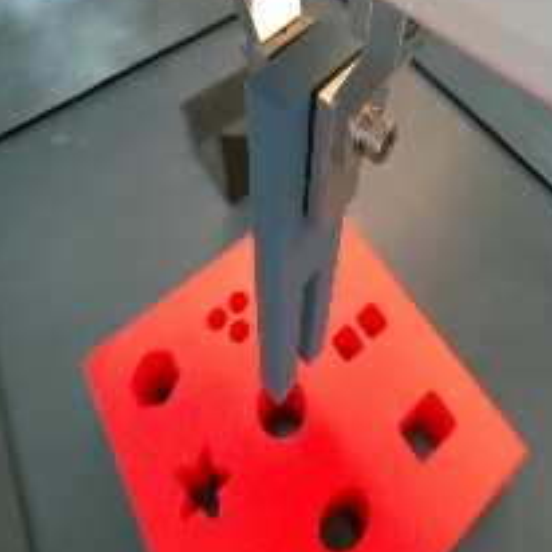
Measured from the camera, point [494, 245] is 0.415 meters away.
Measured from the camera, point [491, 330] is 0.375 meters away.
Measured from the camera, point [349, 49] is 0.120 meters away.
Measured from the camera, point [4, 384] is 0.370 meters away.
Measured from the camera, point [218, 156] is 0.473 meters away.
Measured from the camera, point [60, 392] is 0.365 meters away.
